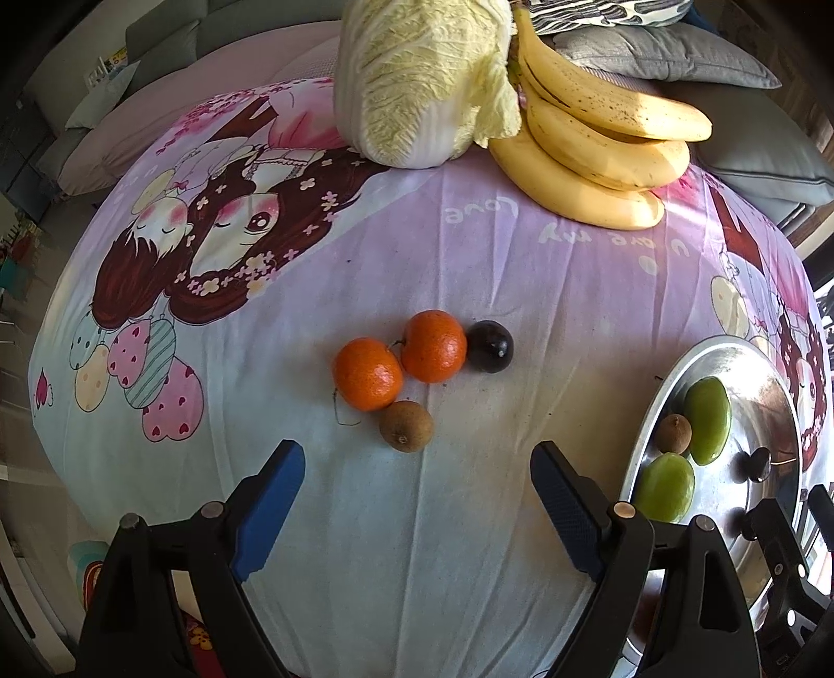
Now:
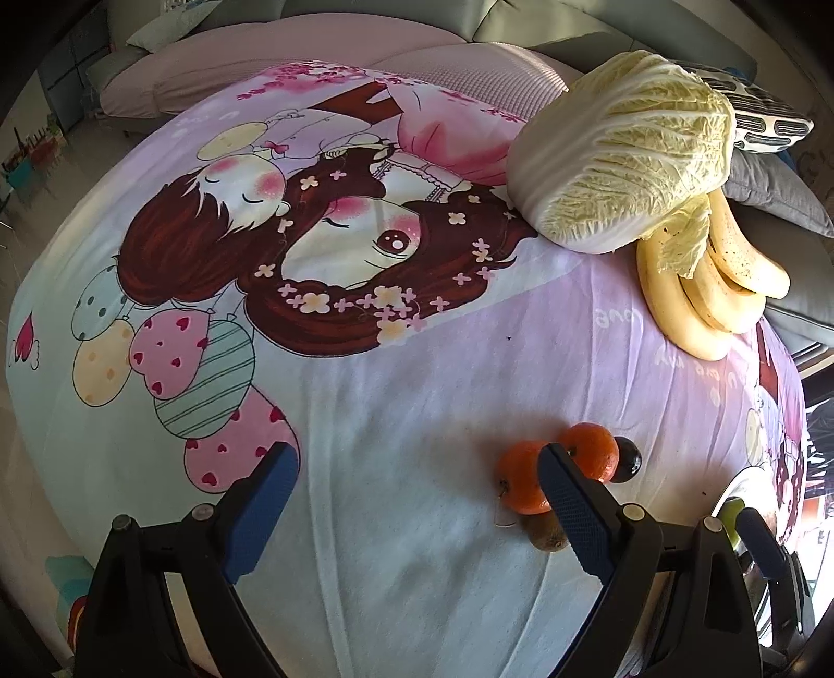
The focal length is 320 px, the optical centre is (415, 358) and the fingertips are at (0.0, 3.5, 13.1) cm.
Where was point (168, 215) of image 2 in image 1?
[118, 262]
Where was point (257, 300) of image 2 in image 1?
[176, 299]
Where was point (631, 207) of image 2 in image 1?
[417, 103]
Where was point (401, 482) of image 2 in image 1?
[268, 400]
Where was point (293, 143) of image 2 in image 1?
[191, 177]
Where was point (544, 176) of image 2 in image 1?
[350, 117]
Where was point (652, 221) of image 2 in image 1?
[456, 106]
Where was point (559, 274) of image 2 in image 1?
[405, 193]
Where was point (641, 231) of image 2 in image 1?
[459, 121]
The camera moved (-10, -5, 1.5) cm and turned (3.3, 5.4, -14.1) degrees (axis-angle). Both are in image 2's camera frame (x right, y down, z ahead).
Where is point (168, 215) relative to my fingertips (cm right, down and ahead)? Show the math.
Same point in image 1: (118, 262)
Lens distortion: too large to triangulate
Estimated depth ~ 17.3 cm
Right of the camera ~ -19.1 cm
Down from the camera ~ -11.0 cm
Offset = (right, down, depth) - fingertips = (-19.1, -11.0, 17.3) - (0.0, 3.5, 13.1) = (-19.1, -14.5, 4.2) cm
Between the fingers? no
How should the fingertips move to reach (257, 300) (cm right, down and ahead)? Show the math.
Same point in image 1: (176, 299)
Lens distortion: too large to triangulate
Estimated depth ~ 17.1 cm
Right of the camera ~ -9.4 cm
Down from the camera ~ -3.4 cm
Offset = (right, down, depth) - fingertips = (-9.4, -3.4, 17.1) - (0.0, 3.5, 13.1) = (-9.4, -6.9, 4.0) cm
Between the fingers? no
